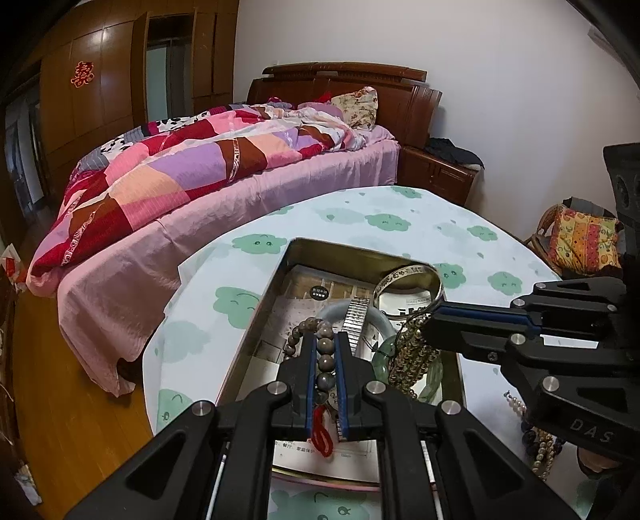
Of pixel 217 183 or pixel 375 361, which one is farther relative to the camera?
pixel 217 183

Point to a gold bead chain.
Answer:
(414, 352)

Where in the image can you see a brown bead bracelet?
[323,347]

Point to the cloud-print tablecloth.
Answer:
(400, 208)

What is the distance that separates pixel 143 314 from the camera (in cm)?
60.3

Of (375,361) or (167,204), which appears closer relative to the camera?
(375,361)

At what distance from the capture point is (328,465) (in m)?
0.125

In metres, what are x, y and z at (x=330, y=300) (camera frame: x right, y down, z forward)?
(0.008, 0.024, 0.242)

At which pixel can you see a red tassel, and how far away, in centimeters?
(321, 434), 13.3 centimeters

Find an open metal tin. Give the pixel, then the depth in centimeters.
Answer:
(297, 245), 24.2 centimeters

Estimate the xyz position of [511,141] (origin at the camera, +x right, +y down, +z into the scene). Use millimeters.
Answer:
(1348, -958, 1170)

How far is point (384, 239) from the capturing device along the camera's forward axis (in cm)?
32.8

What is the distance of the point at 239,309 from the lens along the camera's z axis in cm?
21.6

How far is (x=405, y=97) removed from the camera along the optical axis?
4.388 ft

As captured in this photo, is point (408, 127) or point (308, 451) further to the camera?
point (408, 127)

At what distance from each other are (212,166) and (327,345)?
2.646ft

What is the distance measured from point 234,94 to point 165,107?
1.116 metres

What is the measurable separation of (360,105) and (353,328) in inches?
70.39

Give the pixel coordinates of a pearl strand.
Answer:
[516,404]

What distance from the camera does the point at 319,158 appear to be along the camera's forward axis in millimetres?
1063

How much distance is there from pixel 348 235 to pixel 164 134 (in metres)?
1.033

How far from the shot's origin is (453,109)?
1323mm

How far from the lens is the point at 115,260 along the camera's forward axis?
0.485 metres
